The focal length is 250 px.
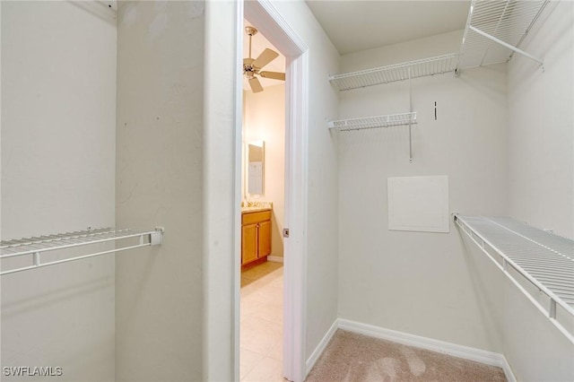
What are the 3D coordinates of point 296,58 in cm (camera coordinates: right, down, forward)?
(6, -85, 163)

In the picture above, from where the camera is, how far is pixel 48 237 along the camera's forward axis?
2.63 ft

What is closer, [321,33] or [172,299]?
[172,299]

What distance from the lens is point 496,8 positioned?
1.27 m

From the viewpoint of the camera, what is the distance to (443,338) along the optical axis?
194 centimetres

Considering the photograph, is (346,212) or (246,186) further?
(246,186)

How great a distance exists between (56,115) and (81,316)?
0.72m

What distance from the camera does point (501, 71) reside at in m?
1.80

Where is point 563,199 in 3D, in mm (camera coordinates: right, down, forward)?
(1181, 36, 1083)

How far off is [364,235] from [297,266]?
0.85m

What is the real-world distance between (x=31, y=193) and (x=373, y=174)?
81.6 inches

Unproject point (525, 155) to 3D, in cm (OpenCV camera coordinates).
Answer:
(140, -21, 149)

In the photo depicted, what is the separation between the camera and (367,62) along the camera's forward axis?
221cm

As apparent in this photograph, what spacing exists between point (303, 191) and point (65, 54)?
1257 mm

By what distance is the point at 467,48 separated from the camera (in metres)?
1.63

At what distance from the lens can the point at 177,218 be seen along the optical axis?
35.7 inches

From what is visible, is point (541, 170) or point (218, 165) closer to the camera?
point (218, 165)

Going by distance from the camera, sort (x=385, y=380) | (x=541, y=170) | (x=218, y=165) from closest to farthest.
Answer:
(x=218, y=165)
(x=541, y=170)
(x=385, y=380)

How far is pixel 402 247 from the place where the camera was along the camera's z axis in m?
2.08

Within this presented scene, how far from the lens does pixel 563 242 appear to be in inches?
38.4

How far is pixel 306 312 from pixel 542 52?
75.4 inches

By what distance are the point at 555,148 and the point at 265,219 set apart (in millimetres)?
3369

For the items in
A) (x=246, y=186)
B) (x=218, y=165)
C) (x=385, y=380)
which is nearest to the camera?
(x=218, y=165)
